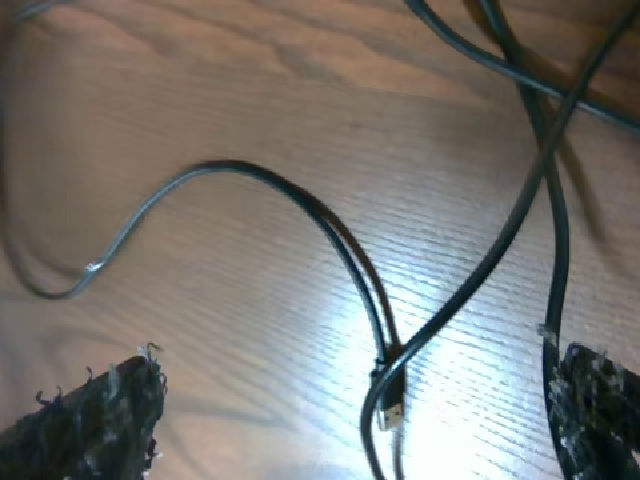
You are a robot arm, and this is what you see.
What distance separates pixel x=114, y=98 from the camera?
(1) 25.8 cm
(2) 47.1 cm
(1)
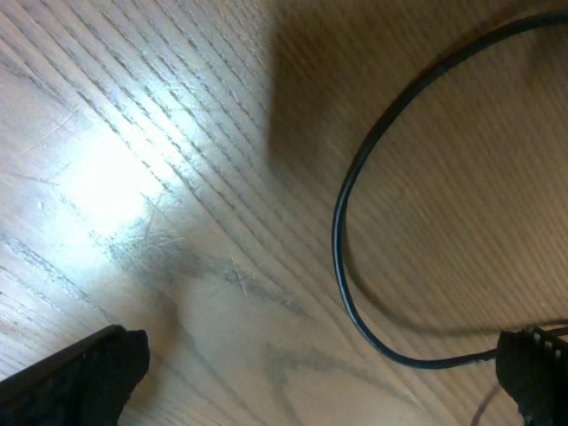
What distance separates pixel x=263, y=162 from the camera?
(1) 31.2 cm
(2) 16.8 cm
(2)
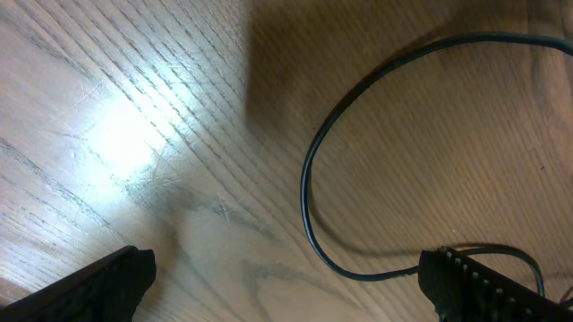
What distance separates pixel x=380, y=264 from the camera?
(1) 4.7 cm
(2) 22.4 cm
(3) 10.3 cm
(2)
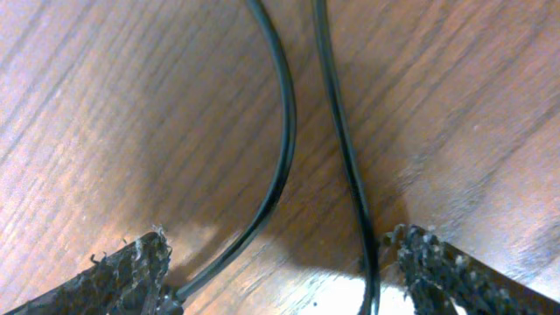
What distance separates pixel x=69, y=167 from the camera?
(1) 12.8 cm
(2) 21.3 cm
(1)
